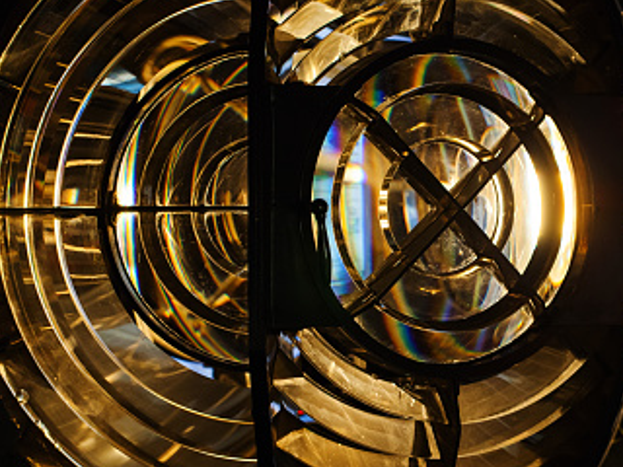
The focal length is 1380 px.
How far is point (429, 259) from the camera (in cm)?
168.0
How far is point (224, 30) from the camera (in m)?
1.802
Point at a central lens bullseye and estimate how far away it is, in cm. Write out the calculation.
Position in the image: (417, 207)
Edge pixels: (413, 269), (485, 148)
Span in pixels = sqrt((485 - 413)**2 + (269 - 148)**2) = 141 px
Physical span ~ 17.2 cm
Distance from the camera = focal length * physical span / span in pixels = 1380 * 17.2 / 141 = 168.3 cm
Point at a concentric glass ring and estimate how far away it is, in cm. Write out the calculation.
Position in the image: (446, 209)
Edge pixels: (439, 53), (458, 360)
Span in pixels = sqrt((458 - 439)**2 + (360 - 53)**2) = 308 px
Physical span ~ 37.6 cm
Distance from the camera = focal length * physical span / span in pixels = 1380 * 37.6 / 308 = 168.5 cm
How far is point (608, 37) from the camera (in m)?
1.796
